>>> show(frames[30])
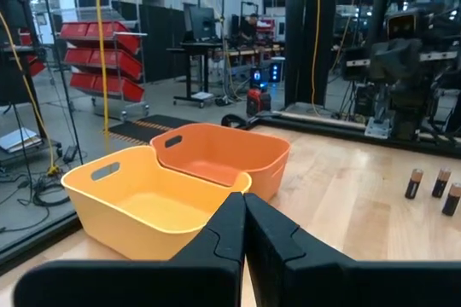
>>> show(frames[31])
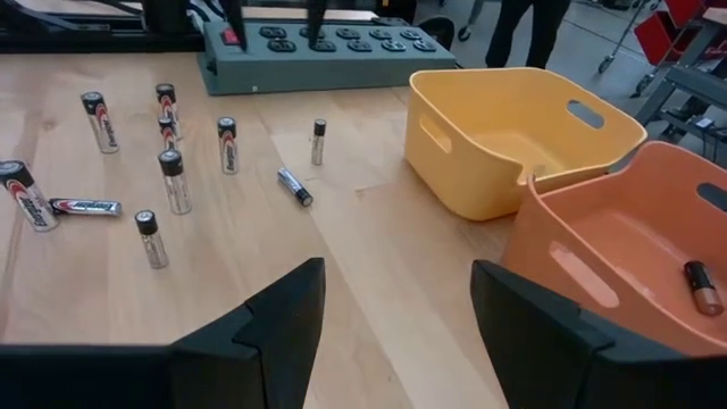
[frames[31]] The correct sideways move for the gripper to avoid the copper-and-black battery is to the right.
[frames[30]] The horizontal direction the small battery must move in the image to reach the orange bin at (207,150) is left.
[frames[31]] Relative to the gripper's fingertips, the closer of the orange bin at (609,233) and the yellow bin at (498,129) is the orange bin.
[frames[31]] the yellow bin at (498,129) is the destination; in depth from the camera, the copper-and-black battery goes farther
